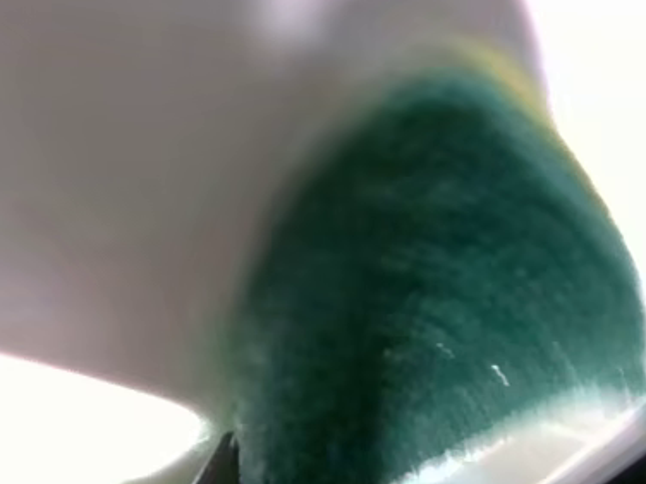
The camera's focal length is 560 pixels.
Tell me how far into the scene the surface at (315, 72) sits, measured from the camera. Roughly 8 cm.
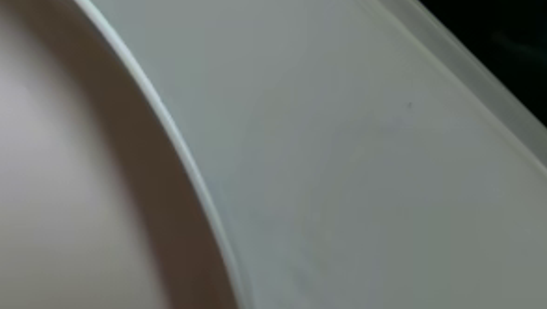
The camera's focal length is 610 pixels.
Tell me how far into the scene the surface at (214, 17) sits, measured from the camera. Roughly 51 cm.
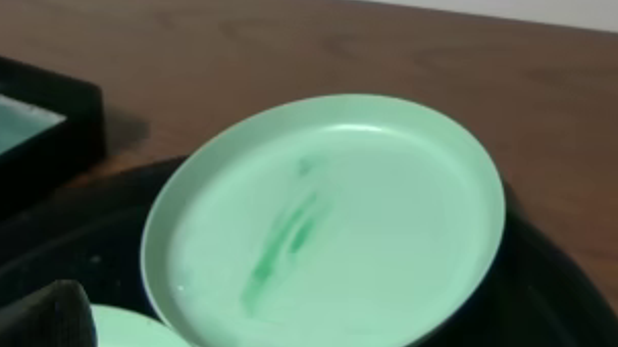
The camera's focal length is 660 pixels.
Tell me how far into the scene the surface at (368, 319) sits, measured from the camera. Roughly 31 cm.
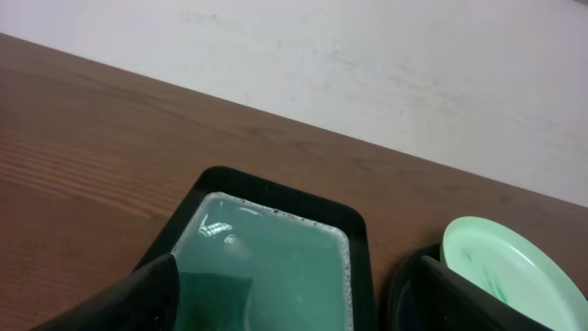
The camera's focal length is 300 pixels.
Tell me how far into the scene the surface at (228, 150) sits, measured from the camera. Roughly 44 cm.
